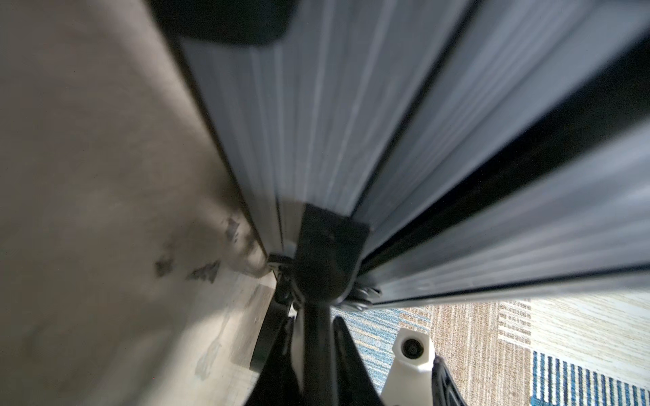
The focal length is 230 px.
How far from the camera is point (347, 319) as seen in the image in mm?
449

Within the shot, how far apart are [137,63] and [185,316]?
0.077 meters

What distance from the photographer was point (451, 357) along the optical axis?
430 mm

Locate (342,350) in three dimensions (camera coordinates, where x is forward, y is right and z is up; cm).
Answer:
(7.3, 0.9, -4.6)

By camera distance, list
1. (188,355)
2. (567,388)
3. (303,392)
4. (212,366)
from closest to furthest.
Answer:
(303,392) → (188,355) → (212,366) → (567,388)

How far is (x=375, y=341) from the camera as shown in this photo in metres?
0.437

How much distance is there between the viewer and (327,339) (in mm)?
68

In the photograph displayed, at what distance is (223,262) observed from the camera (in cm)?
10.3

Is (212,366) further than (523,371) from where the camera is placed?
No

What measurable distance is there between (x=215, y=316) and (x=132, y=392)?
0.166ft

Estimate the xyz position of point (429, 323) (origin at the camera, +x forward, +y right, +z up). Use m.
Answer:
(0.447, 0.227, -0.234)

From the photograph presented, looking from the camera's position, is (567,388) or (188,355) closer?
(188,355)

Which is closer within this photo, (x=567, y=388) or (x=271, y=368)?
(x=271, y=368)

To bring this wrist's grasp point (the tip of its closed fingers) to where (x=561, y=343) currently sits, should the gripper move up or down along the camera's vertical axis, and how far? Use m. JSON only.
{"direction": "down", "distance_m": 0.214}

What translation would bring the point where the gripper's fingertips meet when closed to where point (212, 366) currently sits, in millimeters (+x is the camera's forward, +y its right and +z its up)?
(38, -60, -42)

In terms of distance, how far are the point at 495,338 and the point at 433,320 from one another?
11.7 centimetres

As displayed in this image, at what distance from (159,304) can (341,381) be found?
2.19 inches

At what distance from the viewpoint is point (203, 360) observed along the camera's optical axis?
11.6 centimetres

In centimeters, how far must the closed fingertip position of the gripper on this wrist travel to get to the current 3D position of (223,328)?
7.0

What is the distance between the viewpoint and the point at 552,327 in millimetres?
445

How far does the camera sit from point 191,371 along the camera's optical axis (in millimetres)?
103

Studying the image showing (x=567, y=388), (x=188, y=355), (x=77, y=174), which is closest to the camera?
(x=77, y=174)

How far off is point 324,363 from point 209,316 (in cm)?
6.7

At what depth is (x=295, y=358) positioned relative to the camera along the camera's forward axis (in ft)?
0.224

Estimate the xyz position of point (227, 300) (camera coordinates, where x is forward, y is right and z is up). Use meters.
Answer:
(0.126, -0.048, -0.054)

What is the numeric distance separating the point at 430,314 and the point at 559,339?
9.78 inches

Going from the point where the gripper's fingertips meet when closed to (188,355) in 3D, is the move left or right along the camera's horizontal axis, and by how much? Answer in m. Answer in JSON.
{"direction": "left", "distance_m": 0.053}
